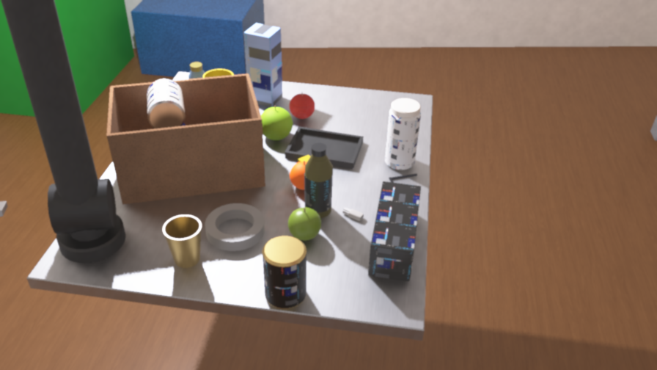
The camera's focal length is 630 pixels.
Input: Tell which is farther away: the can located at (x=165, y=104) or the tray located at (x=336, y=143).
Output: For the can located at (x=165, y=104) versus the tray located at (x=336, y=143), the deeper object is the tray.
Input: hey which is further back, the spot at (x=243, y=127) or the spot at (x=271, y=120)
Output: In this photo, of the spot at (x=243, y=127) and the spot at (x=271, y=120), the more distant one is the spot at (x=271, y=120).
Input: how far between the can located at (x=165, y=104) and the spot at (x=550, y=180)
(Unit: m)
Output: From the can located at (x=165, y=104) to the spot at (x=550, y=180) it is 1.96 meters.
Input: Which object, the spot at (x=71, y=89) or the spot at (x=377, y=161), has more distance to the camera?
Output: Of the spot at (x=71, y=89) and the spot at (x=377, y=161), the more distant from the viewpoint is the spot at (x=377, y=161).
